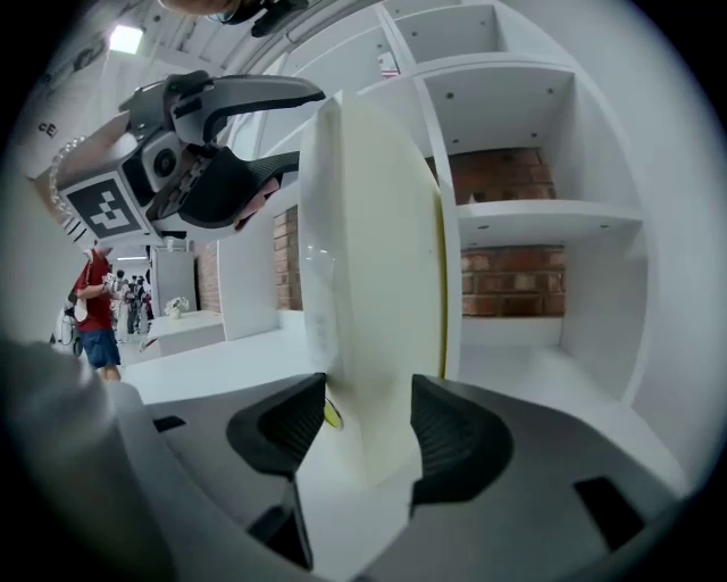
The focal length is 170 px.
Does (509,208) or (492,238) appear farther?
(492,238)

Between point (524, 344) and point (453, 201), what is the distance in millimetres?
394

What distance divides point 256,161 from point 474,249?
470 mm

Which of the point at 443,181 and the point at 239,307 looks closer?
the point at 443,181

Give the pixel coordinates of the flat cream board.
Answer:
(375, 239)

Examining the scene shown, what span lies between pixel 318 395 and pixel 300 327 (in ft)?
1.898

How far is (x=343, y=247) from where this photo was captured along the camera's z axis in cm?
8.5

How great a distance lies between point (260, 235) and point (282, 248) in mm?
137

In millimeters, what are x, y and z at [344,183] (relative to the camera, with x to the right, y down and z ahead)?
(-13, -58, 83)

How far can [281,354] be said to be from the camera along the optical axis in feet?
1.387

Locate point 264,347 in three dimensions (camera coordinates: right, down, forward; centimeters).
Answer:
(-31.8, 17.2, 46.2)

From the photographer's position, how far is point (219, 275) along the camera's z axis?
483mm

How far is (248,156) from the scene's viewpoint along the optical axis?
341mm

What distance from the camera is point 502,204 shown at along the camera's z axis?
0.476 ft

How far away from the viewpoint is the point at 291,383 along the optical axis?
0.245ft

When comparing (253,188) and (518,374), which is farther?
(518,374)

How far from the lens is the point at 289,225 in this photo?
0.720m

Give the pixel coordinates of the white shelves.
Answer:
(517, 108)

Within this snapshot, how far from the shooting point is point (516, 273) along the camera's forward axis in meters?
0.357
